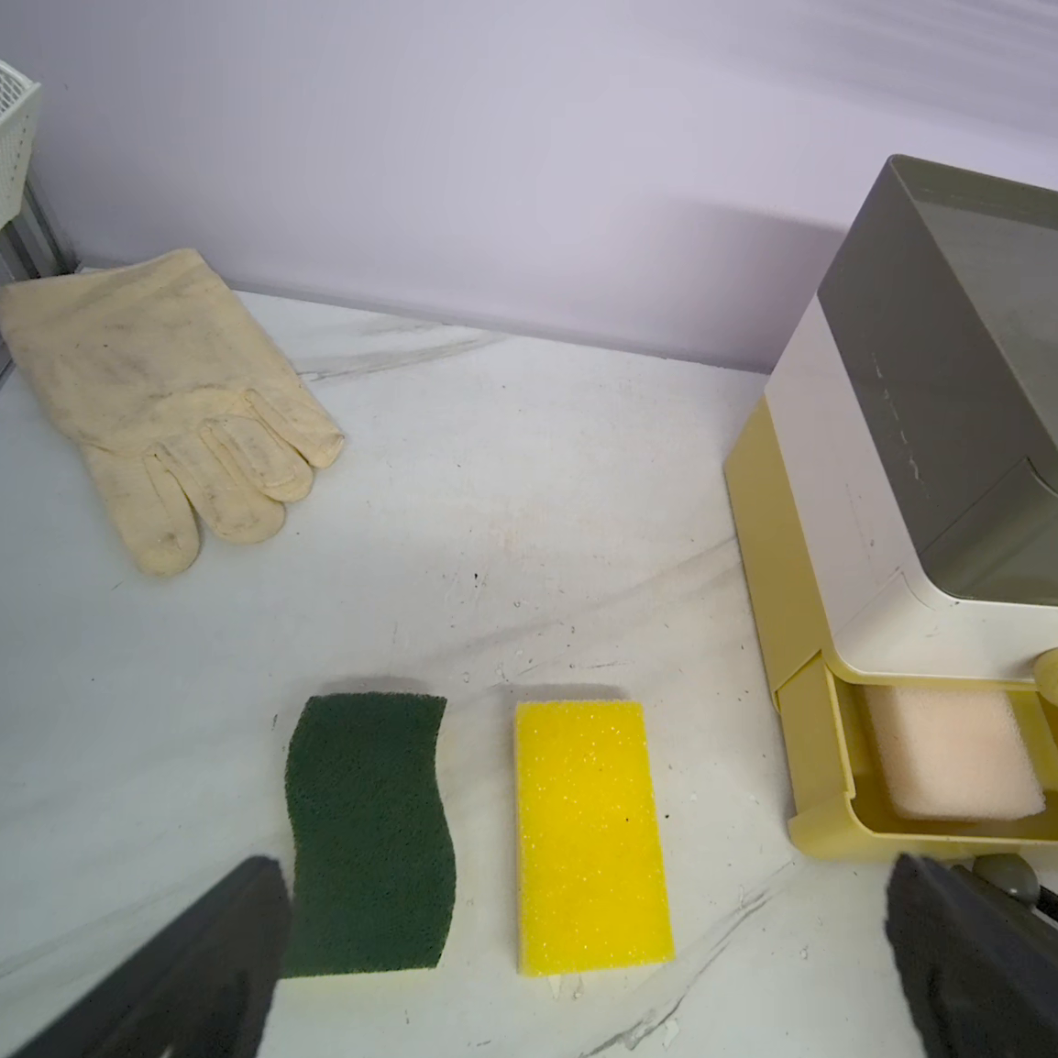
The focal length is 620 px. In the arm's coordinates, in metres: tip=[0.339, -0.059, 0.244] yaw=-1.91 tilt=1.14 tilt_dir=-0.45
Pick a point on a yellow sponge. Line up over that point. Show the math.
Yellow sponge: at (590, 837)
Where the gripper would land: (484, 997)
Gap right in the image ≈ 0.042 m
Gap up in the image ≈ 0.058 m
Image right, in the arm's axes = (cos(yaw), sin(yaw)) = (cos(-1.91), sin(-1.91)) = (-0.333, -0.943)
Image up, in the arm's axes = (-sin(yaw), cos(yaw)) = (0.943, -0.333)
Move = gap right · image right + gap up · image up = 0.042 · (-0.333, -0.943) + 0.058 · (0.943, -0.333) = (0.041, -0.059) m
New position = tip + move = (0.339, -0.059) + (0.041, -0.059) = (0.380, -0.118) m
Length of the move = √(0.041² + (-0.059)²) = 0.072 m
Lined up to begin with (within 0.02 m)? 0.072 ≥ 0.02, so no
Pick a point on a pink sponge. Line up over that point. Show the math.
Pink sponge: at (953, 753)
Where the gripper would land: (484, 997)
Gap right in the image ≈ 0.218 m
Gap up in the image ≈ 0.092 m
Image right, in the arm's axes = (cos(yaw), sin(yaw)) = (cos(-1.91), sin(-1.91)) = (-0.333, -0.943)
Image up, in the arm's axes = (-sin(yaw), cos(yaw)) = (0.943, -0.333)
Move = gap right · image right + gap up · image up = 0.218 · (-0.333, -0.943) + 0.092 · (0.943, -0.333) = (0.014, -0.236) m
New position = tip + move = (0.339, -0.059) + (0.014, -0.236) = (0.353, -0.295) m
Length of the move = √(0.014² + (-0.236)²) = 0.236 m
Lined up to begin with (within 0.02 m)? 0.236 ≥ 0.02, so no
